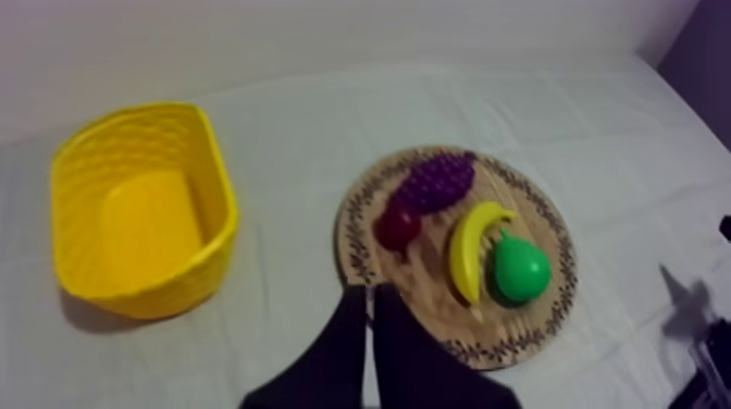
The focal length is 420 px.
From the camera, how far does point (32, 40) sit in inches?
16.06

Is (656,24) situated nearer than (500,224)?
No

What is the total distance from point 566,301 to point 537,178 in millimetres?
218

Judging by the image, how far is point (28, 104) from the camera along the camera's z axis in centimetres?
47.4

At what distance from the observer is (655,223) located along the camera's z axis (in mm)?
624

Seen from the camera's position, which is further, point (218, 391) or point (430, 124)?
point (430, 124)

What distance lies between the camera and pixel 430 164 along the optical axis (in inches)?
20.97

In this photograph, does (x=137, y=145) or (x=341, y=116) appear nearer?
(x=137, y=145)

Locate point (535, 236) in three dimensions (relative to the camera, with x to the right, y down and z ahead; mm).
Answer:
(235, 39, 547)

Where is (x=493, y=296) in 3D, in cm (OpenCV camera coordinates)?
(15.6, 10.7, 48.8)

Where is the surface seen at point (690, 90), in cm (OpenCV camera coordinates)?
(106.4, -38.4, 103.3)

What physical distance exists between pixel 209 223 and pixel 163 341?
0.482 feet

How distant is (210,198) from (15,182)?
1.119ft

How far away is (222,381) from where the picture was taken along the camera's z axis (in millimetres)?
385

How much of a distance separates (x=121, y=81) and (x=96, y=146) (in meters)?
0.170

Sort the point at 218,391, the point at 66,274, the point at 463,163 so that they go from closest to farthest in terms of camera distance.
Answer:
the point at 66,274 → the point at 218,391 → the point at 463,163

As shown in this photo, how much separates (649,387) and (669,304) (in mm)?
159

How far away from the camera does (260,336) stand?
421 millimetres

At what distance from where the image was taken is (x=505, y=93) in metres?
0.745

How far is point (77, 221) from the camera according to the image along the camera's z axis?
0.390 meters

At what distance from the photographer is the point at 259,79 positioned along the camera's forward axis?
2.120ft

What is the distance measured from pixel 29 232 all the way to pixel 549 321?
68.2 centimetres

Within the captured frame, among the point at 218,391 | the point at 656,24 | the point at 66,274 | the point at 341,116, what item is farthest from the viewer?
the point at 656,24
